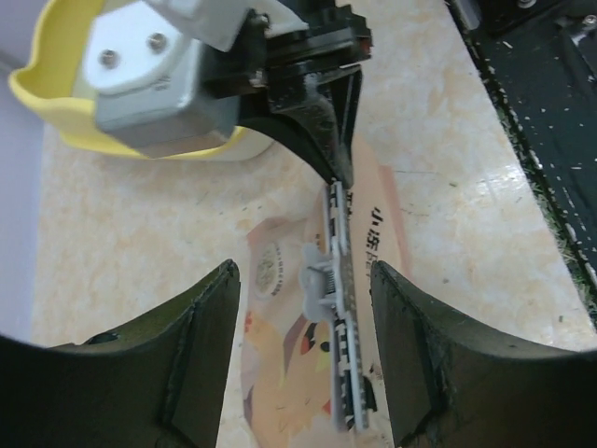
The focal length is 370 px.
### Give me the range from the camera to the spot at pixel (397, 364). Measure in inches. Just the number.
4.2

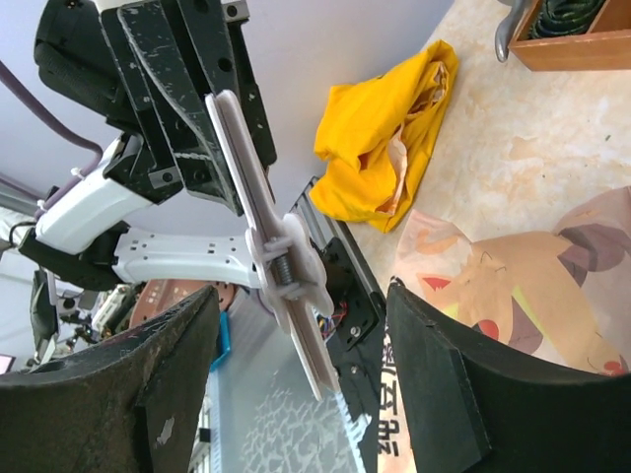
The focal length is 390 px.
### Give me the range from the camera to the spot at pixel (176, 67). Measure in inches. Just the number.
7.5

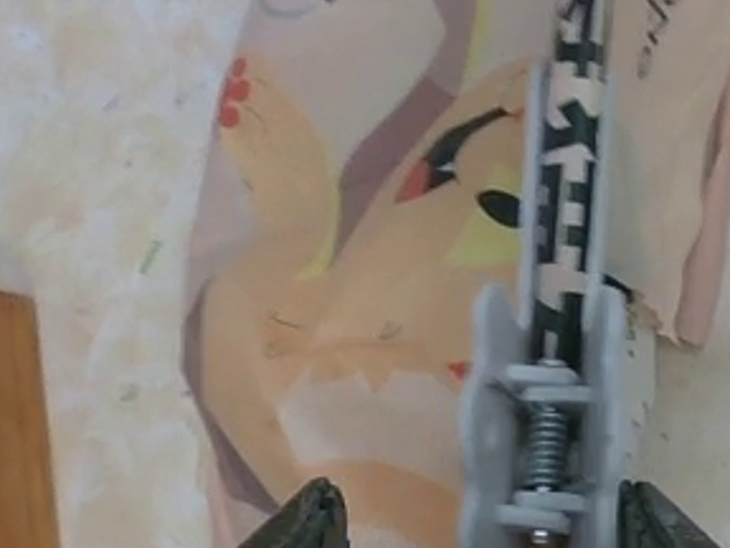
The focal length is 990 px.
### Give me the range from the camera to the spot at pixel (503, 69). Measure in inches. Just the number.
8.8

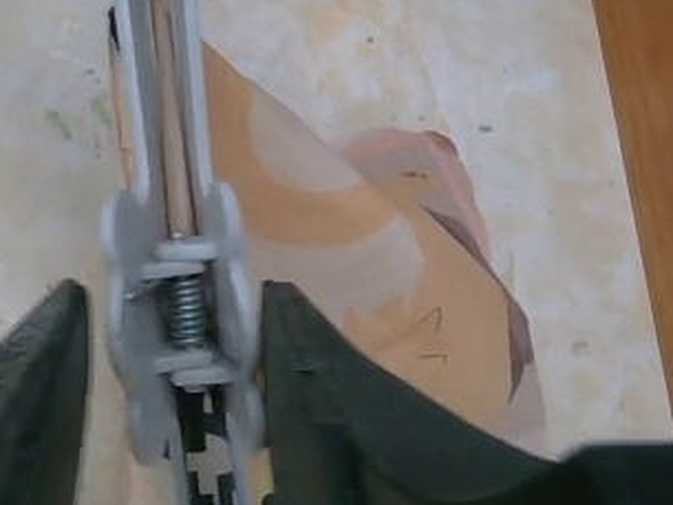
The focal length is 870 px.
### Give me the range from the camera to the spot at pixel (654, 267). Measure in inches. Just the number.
14.8

